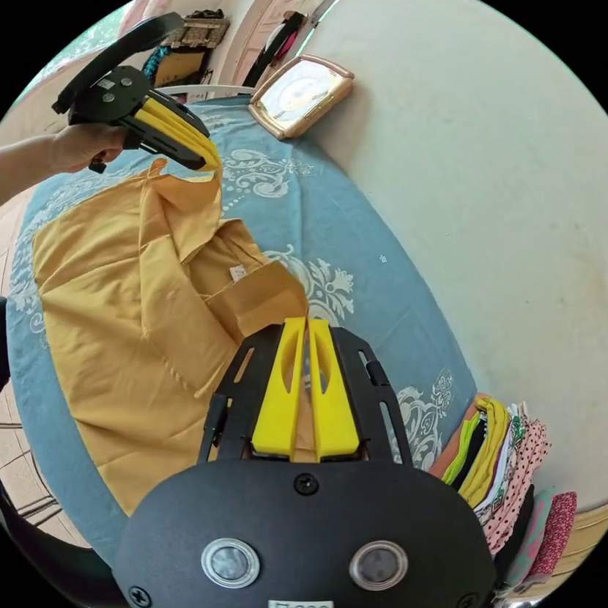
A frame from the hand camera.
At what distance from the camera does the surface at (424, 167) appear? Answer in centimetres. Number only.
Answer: 58.2
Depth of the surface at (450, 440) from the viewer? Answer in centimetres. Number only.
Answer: 46.3
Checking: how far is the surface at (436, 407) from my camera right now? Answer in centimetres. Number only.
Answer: 50.8
